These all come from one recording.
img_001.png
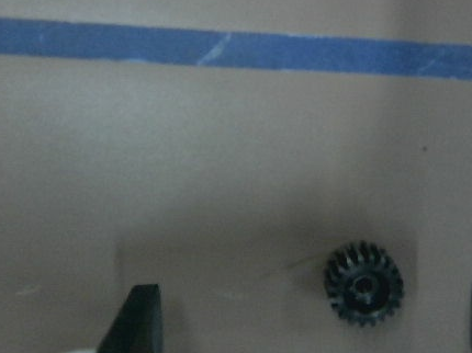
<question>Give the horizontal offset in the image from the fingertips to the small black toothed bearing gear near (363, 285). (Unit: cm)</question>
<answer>Right by 1.4 cm.</answer>
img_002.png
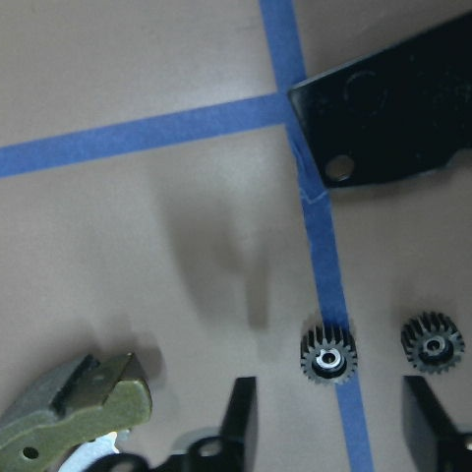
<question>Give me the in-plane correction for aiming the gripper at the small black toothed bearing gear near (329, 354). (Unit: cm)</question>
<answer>Right by 0.1 cm, then up by 1.1 cm.</answer>
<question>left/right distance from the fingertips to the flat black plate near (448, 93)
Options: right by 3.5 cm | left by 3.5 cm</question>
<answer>right by 3.5 cm</answer>
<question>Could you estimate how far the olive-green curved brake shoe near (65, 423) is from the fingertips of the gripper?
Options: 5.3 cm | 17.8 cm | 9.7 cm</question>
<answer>9.7 cm</answer>
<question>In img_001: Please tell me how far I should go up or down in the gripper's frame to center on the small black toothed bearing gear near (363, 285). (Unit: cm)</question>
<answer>Up by 0.8 cm.</answer>
